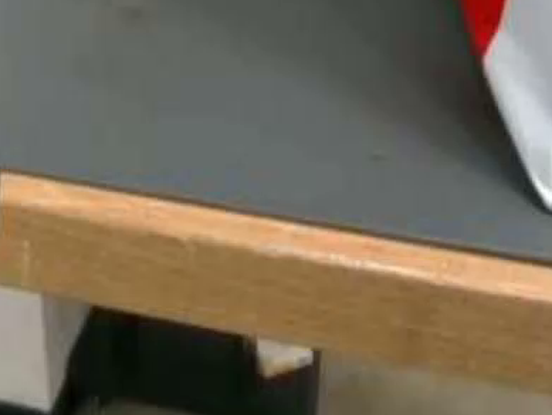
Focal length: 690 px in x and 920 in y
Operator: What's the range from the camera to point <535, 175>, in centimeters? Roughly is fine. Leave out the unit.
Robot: 22
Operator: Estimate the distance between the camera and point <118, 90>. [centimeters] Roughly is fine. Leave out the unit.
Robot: 28
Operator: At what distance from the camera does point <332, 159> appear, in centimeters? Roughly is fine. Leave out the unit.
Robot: 25
